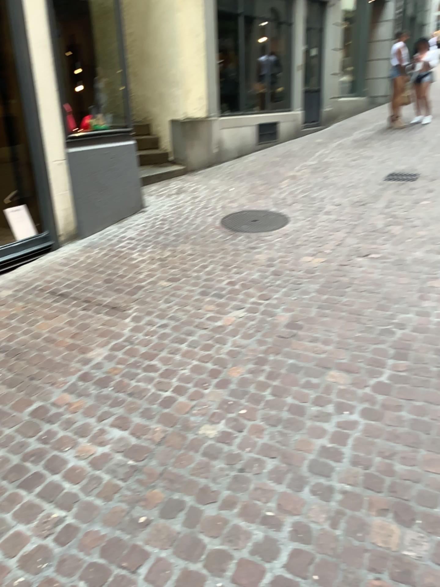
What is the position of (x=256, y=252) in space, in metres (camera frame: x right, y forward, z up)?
(0.33, 4.25, 0.31)

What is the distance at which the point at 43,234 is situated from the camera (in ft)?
15.1

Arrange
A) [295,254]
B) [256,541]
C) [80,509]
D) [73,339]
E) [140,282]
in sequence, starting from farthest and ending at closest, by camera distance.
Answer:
[295,254] > [140,282] > [73,339] > [80,509] > [256,541]

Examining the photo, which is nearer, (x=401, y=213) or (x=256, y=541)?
(x=256, y=541)

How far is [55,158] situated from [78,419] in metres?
3.00

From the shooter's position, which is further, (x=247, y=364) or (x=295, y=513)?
(x=247, y=364)

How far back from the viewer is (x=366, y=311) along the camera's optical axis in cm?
315

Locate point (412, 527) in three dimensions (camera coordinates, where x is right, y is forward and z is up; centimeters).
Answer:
(68, 171, -84)

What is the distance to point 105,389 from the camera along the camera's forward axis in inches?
102

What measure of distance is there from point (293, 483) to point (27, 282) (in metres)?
2.88

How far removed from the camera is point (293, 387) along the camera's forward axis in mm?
2494

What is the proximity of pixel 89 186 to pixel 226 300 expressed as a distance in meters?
2.24

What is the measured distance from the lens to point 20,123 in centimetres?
431

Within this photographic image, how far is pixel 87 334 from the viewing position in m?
3.13

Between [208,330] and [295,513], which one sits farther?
[208,330]

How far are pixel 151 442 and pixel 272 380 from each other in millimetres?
723

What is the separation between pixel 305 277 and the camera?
372 cm

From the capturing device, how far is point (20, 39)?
4125 mm

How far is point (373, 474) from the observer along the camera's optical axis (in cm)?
193

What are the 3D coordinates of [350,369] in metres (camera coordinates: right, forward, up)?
(0.70, 2.59, -0.44)

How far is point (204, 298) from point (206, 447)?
4.89 feet

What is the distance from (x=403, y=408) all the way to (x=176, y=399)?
1103 mm

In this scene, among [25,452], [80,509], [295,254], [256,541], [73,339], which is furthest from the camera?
[295,254]
